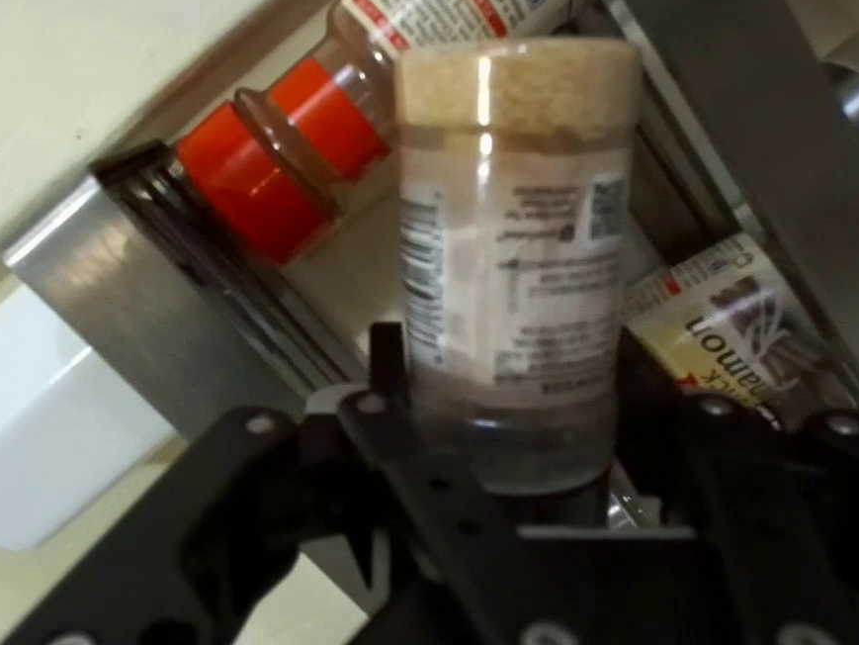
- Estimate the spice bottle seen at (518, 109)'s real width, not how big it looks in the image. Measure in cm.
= 3.9
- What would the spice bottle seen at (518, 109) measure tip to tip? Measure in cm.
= 8.0
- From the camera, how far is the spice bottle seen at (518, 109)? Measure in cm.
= 11.7
